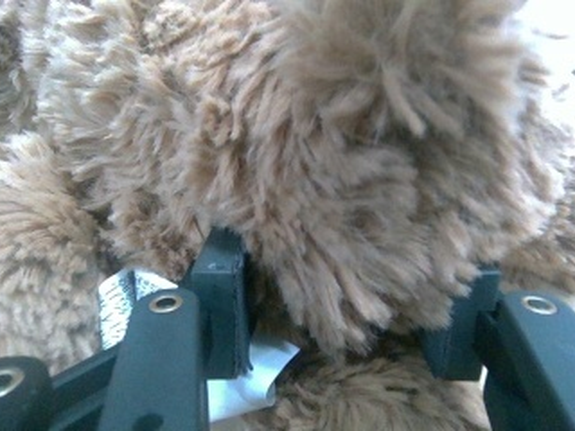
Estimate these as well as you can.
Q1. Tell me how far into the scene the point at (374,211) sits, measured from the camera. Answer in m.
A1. 0.071 metres or so.

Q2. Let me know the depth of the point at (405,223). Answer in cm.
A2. 7.1 centimetres, roughly.

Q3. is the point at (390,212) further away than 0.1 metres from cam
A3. No.

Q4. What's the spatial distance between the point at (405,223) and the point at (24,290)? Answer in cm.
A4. About 8.8 centimetres apart.

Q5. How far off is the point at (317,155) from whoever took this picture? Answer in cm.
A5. About 7.2 centimetres from the camera.

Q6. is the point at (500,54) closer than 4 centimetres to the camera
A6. No.

